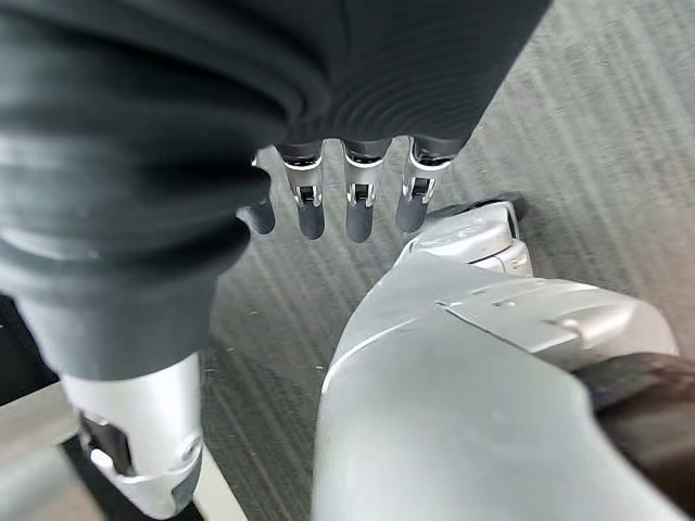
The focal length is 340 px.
(1) From the camera, how far is the point at column 533, row 181 in cm? Just the number.
Solution: 52.4
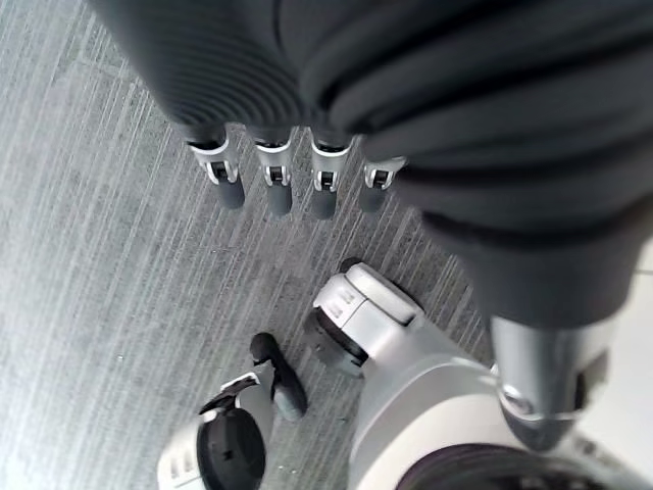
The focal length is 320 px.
(2) From the camera, how far is the point at column 563, row 87 in cm? Just the number.
Solution: 4.0
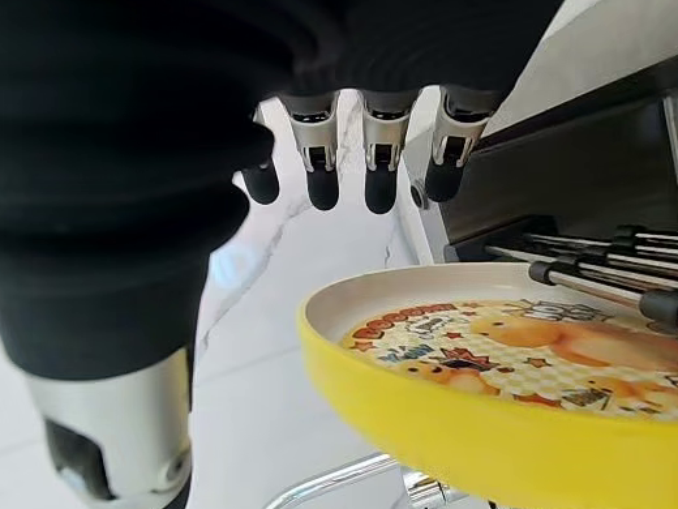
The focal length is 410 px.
(3) From the camera, how far is the point at column 383, row 232 in cm? Just the number.
Solution: 48.0
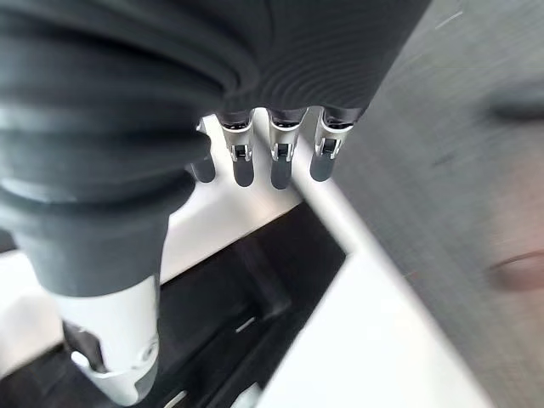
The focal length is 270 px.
(4) From the camera, how far is the point at column 449, row 201 in cm? Just the number.
Solution: 53.8
